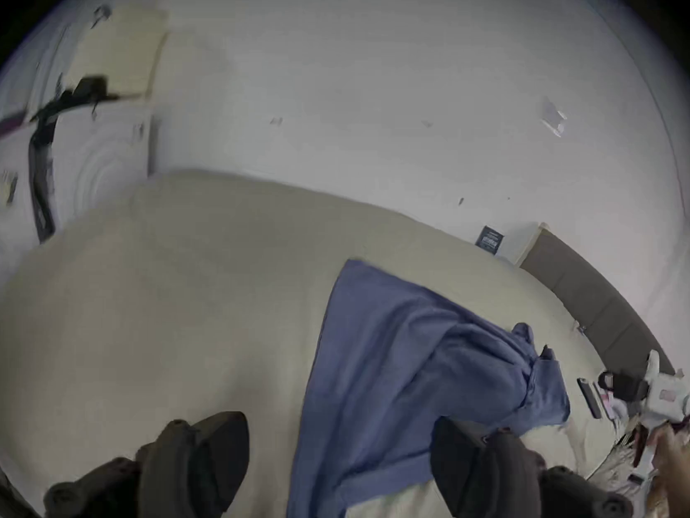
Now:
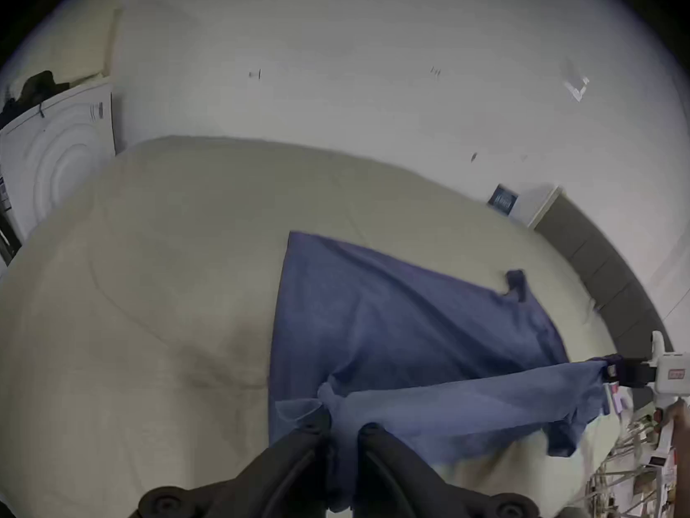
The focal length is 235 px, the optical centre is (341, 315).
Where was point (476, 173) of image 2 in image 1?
[463, 216]
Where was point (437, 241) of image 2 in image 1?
[421, 266]
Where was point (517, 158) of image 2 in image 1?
[500, 200]
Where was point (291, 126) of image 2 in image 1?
[303, 172]
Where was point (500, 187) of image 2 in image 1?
[486, 228]
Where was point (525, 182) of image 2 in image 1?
[510, 222]
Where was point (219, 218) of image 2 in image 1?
[247, 234]
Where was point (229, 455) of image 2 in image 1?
[246, 381]
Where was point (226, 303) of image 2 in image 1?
[254, 285]
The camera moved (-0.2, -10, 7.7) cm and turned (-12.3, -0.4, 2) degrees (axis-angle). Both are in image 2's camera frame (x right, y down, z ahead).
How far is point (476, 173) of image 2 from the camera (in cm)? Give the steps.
Match in image 1: (463, 216)
Lens distortion: too large to triangulate
Depth by eye ≈ 88.3 cm
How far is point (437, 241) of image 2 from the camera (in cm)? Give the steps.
Match in image 1: (421, 266)
Lens distortion: too large to triangulate
Depth by eye ≈ 48.1 cm
